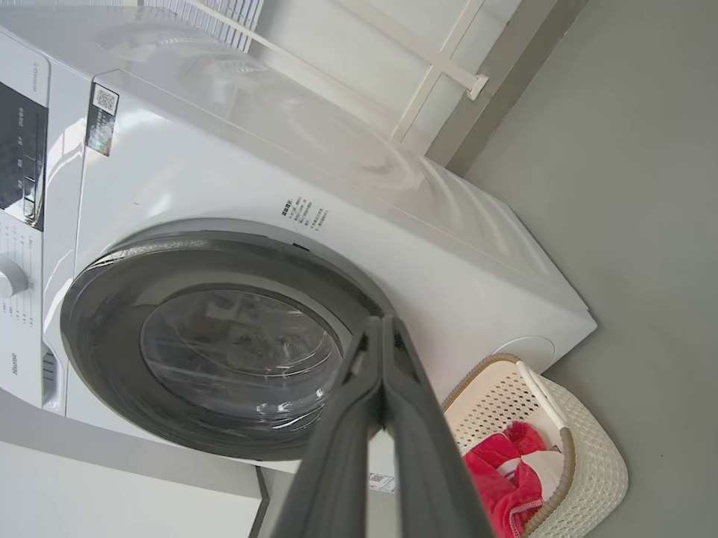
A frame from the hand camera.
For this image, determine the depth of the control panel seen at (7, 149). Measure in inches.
About 15.2 inches.

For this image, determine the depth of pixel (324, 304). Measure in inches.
About 17.9 inches.

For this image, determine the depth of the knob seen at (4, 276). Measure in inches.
About 17.8 inches.

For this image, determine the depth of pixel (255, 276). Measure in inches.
About 16.7 inches.

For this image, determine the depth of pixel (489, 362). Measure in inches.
About 21.6 inches.

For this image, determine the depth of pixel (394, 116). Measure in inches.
About 55.5 inches.

